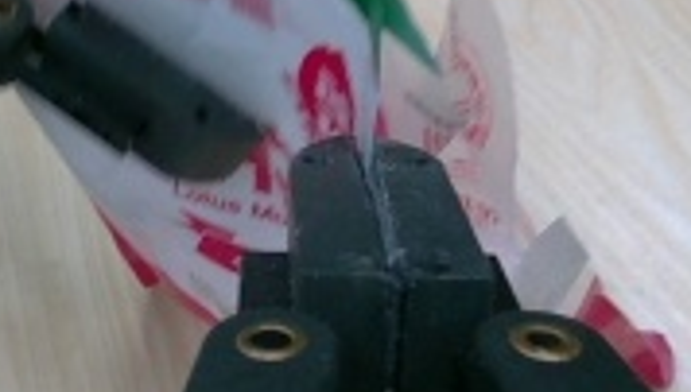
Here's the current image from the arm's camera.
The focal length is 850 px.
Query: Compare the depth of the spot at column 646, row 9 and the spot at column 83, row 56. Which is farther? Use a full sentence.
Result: Looking at the spot at column 646, row 9 and the spot at column 83, row 56, the one further back is the spot at column 646, row 9.
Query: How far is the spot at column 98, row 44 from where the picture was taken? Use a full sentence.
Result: As far as I can tell, the spot at column 98, row 44 is 0.139 m from the camera.
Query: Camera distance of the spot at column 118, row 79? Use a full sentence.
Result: The distance between the camera and the spot at column 118, row 79 comes out to 0.140 m.
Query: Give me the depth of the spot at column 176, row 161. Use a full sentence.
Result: Seen from the camera, the spot at column 176, row 161 lies at a depth of 0.149 m.
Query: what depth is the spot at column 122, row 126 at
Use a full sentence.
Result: The camera sees the spot at column 122, row 126 at a depth of 0.146 m.
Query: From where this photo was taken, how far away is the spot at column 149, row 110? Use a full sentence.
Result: The distance between the lens and the spot at column 149, row 110 is 0.142 m.
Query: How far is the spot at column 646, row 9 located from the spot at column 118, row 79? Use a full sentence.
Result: The 3D distance between the spot at column 646, row 9 and the spot at column 118, row 79 comes to 0.245 m.
